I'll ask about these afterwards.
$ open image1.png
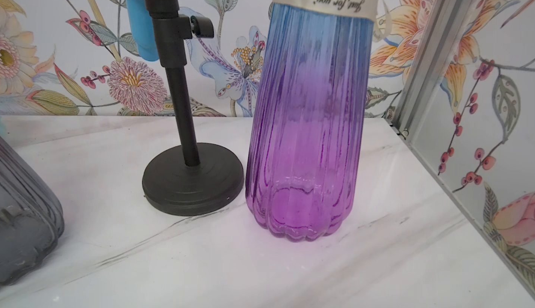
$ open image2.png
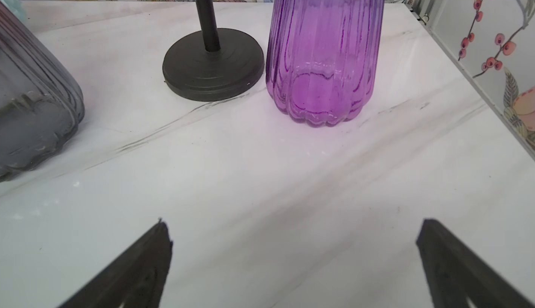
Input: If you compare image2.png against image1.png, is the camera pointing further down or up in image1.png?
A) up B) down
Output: A) up
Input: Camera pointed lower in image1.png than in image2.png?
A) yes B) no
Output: B) no
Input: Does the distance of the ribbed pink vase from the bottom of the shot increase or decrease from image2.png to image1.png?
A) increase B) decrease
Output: B) decrease
